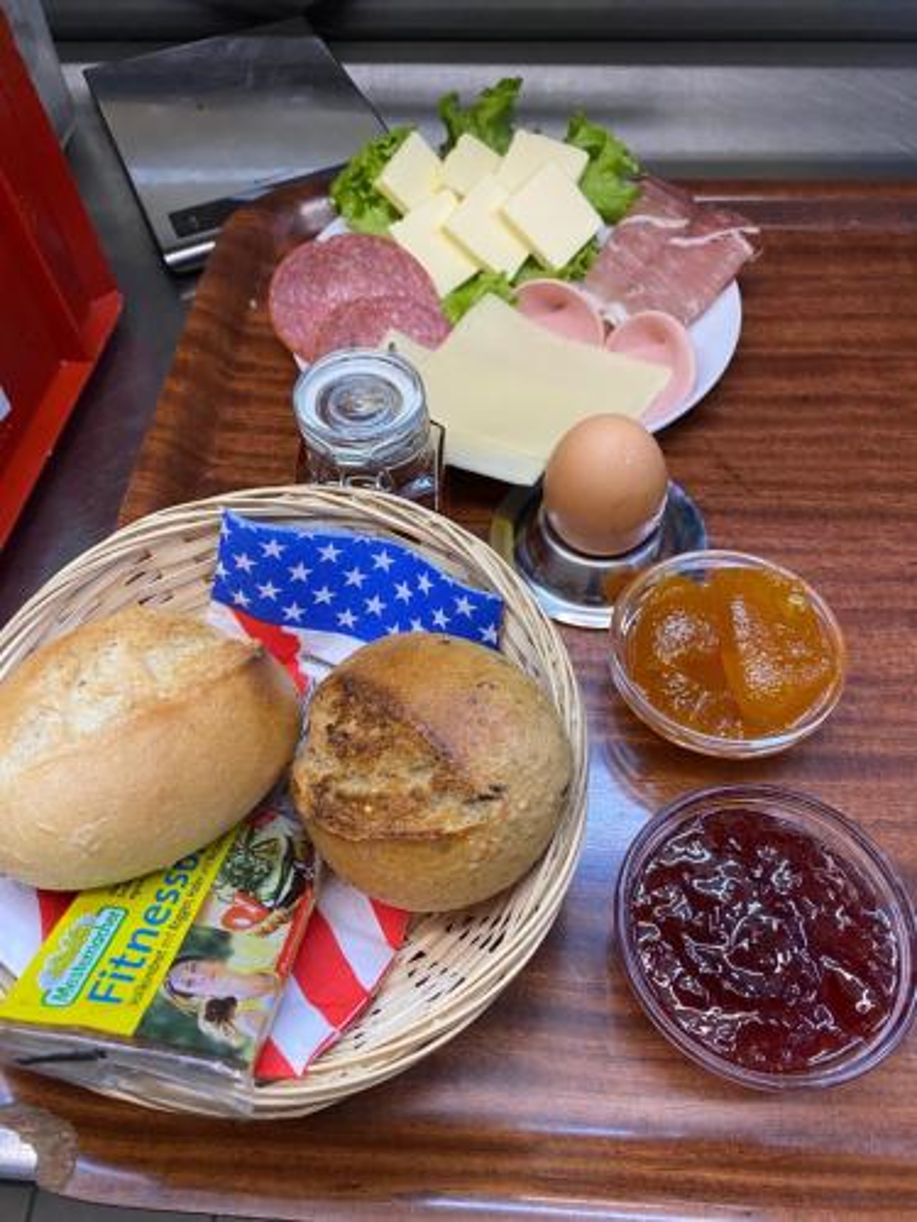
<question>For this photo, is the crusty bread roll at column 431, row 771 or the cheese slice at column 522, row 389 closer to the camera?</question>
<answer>The crusty bread roll</answer>
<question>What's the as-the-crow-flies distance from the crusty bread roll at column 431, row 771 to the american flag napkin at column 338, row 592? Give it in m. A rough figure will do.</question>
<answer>~0.10 metres</answer>
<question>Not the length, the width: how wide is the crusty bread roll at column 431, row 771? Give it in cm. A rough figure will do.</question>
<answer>~10 centimetres</answer>
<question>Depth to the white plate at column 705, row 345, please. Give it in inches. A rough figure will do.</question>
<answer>~28 inches</answer>
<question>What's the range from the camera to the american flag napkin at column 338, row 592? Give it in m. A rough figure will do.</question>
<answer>~0.59 metres</answer>
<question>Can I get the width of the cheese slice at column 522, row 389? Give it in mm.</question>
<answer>~107 millimetres</answer>
